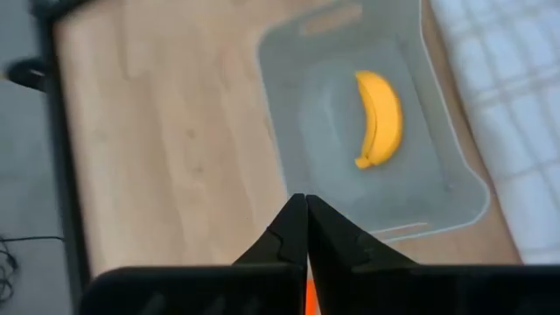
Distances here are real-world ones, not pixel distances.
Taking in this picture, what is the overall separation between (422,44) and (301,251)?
23.7 cm

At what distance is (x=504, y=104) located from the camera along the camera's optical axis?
0.772 feet

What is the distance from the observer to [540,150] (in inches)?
8.97

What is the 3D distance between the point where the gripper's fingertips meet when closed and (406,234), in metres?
0.20

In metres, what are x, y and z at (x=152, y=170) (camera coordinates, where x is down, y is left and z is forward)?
(0.013, 0.168, 0.367)

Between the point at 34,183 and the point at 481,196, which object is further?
the point at 34,183

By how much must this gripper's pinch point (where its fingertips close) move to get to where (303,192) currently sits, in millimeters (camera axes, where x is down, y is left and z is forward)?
(15, -12, 193)

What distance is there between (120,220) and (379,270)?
406 mm

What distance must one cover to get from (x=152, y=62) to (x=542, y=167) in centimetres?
44.0

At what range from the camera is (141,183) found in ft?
1.22

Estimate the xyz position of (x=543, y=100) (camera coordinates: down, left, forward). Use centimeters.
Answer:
(-4.9, -21.4, 23.0)

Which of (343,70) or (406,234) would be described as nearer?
(406,234)

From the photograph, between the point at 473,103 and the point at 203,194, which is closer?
the point at 473,103

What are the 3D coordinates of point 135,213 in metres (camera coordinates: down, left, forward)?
(0.069, 0.193, 0.369)

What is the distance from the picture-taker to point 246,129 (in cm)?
33.1

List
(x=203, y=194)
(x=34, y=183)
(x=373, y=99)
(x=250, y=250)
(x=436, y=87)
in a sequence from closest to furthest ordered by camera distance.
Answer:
(x=250, y=250), (x=436, y=87), (x=373, y=99), (x=203, y=194), (x=34, y=183)

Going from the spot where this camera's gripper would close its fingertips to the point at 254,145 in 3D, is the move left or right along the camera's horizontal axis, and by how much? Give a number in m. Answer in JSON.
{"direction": "left", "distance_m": 0.042}

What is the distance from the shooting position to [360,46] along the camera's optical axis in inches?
11.51

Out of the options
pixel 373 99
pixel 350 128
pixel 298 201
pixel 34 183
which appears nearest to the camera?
pixel 298 201

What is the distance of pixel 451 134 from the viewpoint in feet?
0.76

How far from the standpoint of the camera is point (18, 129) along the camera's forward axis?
1675 mm

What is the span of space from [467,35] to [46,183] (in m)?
1.99

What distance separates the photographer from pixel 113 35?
0.41m

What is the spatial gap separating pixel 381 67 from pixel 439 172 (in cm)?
11.8

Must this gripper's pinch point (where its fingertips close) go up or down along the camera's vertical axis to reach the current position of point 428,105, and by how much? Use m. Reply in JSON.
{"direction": "up", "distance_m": 0.069}

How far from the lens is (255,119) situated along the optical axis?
12.96 inches

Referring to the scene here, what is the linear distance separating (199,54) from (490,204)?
35.8 centimetres
